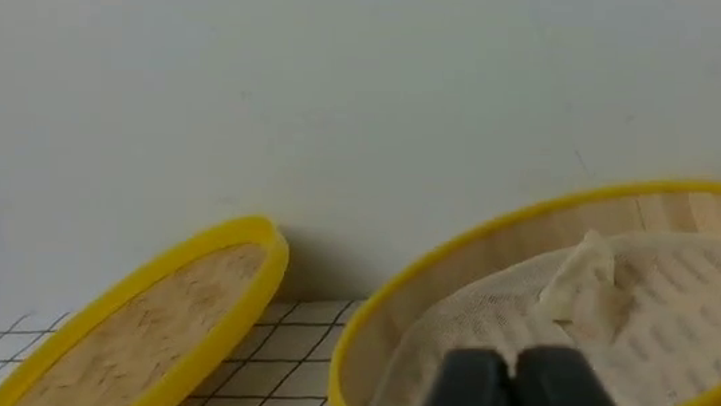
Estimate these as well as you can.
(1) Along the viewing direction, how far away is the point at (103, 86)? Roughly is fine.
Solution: 881 mm
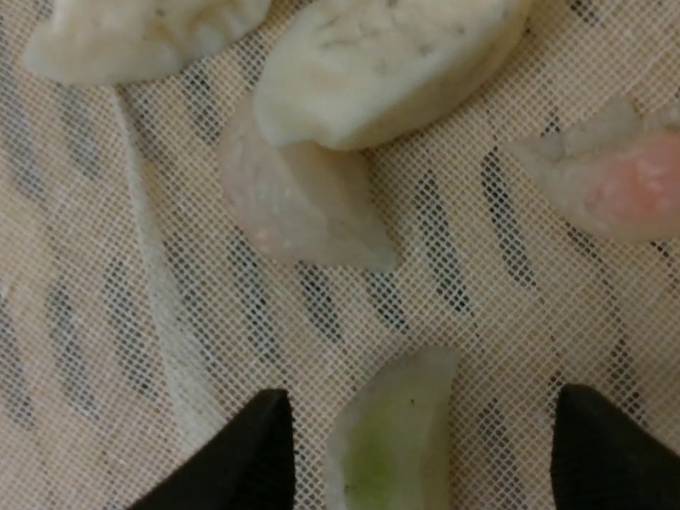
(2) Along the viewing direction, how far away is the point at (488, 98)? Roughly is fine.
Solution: 133 mm
